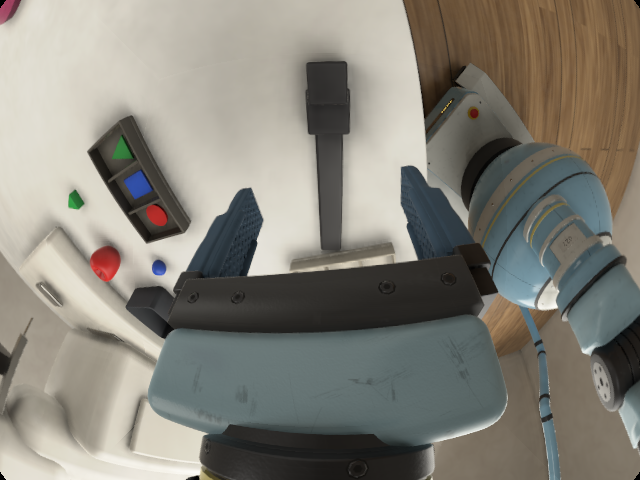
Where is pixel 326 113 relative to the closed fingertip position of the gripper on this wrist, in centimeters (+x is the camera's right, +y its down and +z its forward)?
(0.0, -5.6, -0.5)

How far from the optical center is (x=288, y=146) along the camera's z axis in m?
0.176

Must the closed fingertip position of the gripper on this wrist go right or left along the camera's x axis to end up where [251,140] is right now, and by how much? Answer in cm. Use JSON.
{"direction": "left", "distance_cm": 5.9}

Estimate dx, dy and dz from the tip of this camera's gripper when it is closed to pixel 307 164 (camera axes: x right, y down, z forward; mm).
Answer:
(-15, -31, 35)

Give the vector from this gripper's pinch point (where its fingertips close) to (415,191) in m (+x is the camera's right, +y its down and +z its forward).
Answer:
(0.043, 0.005, -0.039)

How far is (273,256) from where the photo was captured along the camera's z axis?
0.847ft

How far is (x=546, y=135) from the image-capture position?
2.438 feet

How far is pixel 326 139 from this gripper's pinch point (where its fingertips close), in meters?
0.047

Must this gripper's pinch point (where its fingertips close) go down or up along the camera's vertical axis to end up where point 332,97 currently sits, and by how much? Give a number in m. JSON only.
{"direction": "up", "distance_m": 0.062}

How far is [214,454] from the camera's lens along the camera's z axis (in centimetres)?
3.1

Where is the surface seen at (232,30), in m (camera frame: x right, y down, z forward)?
(-0.061, -0.146, 0.113)

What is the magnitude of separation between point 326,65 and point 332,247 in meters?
0.166

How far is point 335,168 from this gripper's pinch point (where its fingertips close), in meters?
0.042

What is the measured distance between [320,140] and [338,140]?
0.044 ft

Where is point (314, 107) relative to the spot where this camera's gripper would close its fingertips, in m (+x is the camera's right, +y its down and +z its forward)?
(-0.008, -0.060, -0.007)

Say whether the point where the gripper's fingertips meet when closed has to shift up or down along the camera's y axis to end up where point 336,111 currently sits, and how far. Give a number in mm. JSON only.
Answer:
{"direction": "up", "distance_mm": 57}

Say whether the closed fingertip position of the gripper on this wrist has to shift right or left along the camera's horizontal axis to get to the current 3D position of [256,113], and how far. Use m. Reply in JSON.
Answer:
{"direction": "left", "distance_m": 0.052}

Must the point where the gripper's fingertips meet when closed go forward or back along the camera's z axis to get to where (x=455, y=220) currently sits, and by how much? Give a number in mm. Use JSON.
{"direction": "back", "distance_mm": 62}

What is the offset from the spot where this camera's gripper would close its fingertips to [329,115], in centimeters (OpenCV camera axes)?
(0.2, -5.5, -0.4)
